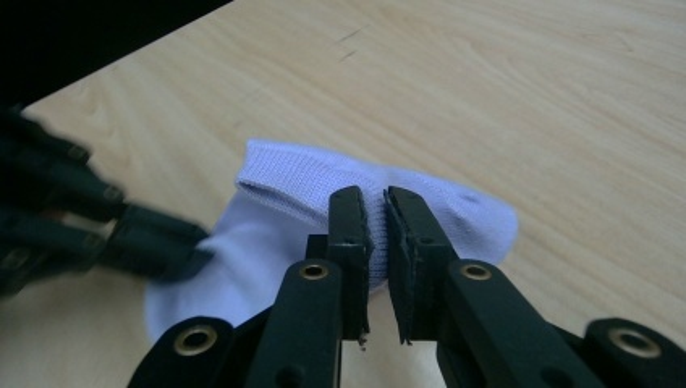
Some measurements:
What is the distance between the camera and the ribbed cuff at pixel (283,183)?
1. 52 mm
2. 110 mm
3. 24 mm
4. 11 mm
2
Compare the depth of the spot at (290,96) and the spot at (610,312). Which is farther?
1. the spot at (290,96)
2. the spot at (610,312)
1
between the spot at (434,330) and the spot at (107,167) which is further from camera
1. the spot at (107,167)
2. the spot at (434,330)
1
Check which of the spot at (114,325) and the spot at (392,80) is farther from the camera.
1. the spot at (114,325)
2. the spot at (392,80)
2
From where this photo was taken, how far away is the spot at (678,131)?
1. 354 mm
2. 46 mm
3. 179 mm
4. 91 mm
3
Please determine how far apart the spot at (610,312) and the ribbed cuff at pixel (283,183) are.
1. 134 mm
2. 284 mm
1
